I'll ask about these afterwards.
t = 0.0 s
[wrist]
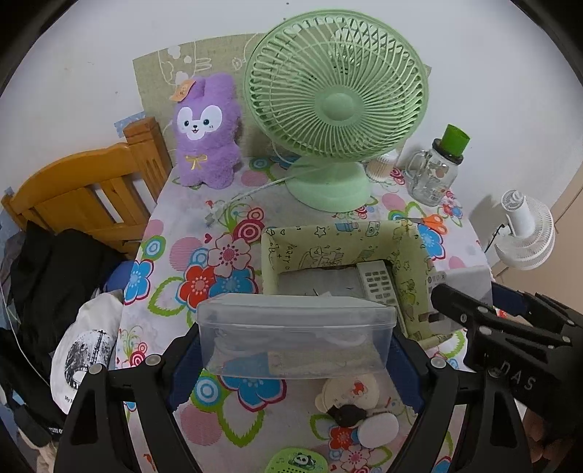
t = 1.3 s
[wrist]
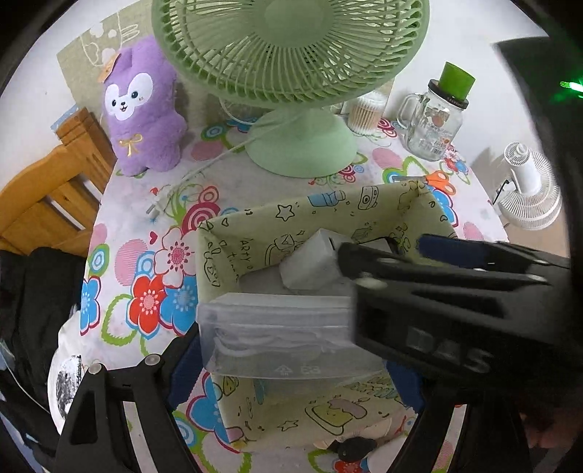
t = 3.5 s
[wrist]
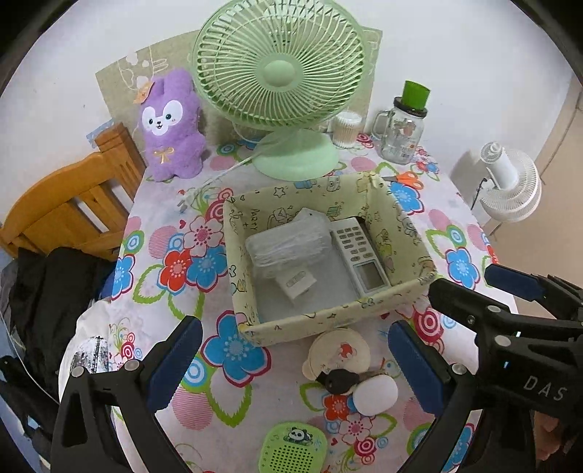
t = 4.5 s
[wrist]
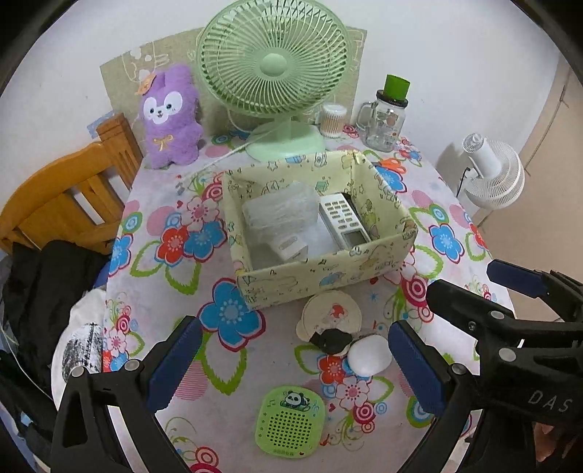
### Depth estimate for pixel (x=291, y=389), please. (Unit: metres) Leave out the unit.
0.215

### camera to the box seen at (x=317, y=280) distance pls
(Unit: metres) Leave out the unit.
0.229

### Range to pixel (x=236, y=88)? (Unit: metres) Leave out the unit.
0.239

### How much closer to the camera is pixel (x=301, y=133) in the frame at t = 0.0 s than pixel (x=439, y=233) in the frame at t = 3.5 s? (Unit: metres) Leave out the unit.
0.097

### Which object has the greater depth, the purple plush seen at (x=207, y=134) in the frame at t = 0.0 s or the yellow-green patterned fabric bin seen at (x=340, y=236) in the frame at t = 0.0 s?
purple plush

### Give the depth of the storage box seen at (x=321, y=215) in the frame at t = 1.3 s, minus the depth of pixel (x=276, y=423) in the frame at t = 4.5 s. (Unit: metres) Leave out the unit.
-0.030

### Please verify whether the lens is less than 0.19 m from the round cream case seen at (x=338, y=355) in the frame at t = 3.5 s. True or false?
False

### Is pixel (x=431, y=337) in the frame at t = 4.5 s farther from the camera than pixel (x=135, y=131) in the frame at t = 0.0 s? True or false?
False

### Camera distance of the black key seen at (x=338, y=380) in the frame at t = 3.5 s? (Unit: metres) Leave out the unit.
0.218

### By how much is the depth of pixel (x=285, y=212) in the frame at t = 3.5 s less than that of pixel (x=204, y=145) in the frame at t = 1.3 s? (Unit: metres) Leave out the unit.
0.048

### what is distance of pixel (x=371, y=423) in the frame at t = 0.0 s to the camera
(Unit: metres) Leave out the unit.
0.201

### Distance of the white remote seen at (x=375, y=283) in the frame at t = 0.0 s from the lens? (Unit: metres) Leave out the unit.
0.289

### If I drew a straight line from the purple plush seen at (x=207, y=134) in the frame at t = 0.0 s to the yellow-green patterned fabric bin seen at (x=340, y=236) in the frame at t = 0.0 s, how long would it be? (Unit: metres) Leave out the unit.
0.282

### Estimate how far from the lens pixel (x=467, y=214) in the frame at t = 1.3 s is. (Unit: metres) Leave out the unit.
0.281

